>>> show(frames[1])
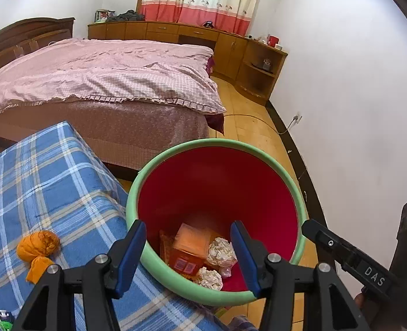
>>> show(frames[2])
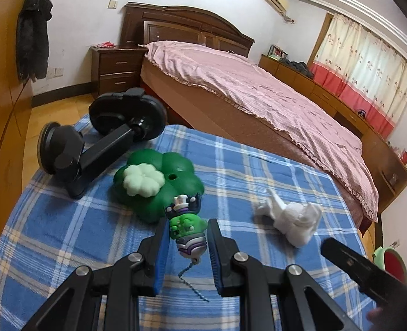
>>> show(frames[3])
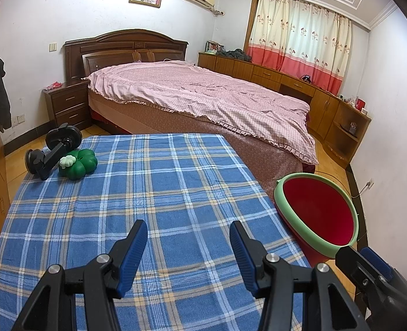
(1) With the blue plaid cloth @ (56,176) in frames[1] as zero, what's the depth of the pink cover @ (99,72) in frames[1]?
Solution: 0.464 meters
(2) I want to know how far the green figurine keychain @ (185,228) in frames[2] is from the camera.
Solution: 0.107 meters
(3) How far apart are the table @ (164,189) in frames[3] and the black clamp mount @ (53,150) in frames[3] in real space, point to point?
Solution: 0.281 meters
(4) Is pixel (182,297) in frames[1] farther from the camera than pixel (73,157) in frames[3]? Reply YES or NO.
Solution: NO
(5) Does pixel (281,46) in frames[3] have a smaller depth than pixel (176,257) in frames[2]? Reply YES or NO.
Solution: NO
